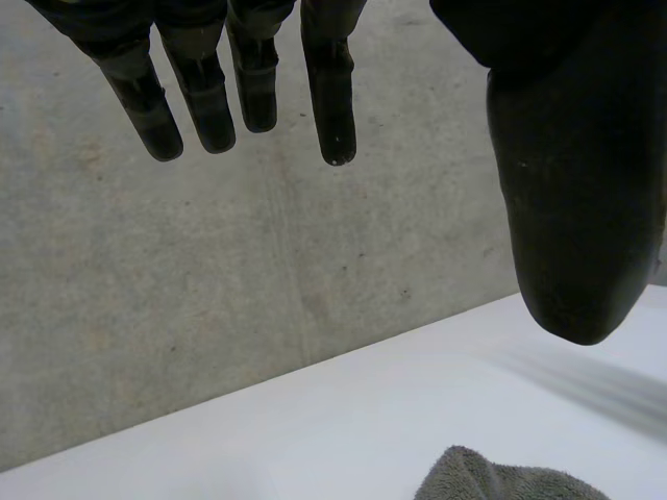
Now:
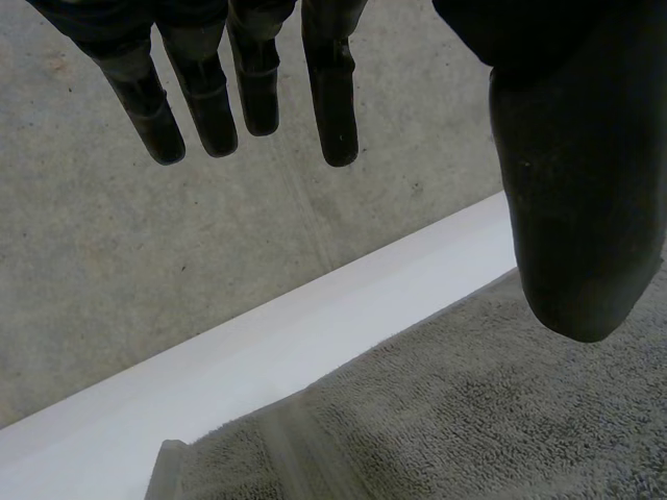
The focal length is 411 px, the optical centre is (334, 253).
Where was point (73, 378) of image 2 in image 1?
[53, 439]
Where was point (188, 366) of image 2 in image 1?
[159, 454]
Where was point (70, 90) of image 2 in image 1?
[99, 179]
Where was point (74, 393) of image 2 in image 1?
[51, 453]
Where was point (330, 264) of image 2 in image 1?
[311, 357]
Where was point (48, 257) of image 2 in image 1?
[51, 327]
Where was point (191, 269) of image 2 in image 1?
[180, 350]
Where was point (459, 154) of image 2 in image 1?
[451, 266]
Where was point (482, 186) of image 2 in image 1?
[467, 298]
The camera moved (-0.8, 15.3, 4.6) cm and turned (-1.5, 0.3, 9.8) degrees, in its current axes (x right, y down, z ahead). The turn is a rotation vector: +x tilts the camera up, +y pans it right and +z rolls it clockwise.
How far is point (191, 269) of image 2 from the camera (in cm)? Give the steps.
In image 1: (180, 350)
Lens distortion: small
Without the rotation = (180, 350) rotated by (1.5, -0.3, -9.8) degrees = (196, 364)
Parallax in y = 364 - 269 = 95 px
Pixels from centre = 364 - 253 = 111 px
Depth = (focal length * move down - pixels from centre * move ahead) / parallax = (411 * 15.3 - 111 * 4.6) / 95 = (6288.3 - 510.6) / 95 = 5777.7 / 95 = 60.8 cm
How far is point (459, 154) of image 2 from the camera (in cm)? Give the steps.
In image 1: (451, 266)
Lens distortion: small
Without the rotation = (451, 266) rotated by (1.5, -0.3, -9.8) degrees = (448, 235)
Parallax in y = 235 - 154 = 81 px
Pixels from centre = 235 - 253 = -18 px
Depth = (focal length * move down - pixels from centre * move ahead) / parallax = (411 * 15.3 - (-18) * 4.6) / 81 = (6288.3 - (-82.8)) / 81 = 6371.1 / 81 = 78.7 cm
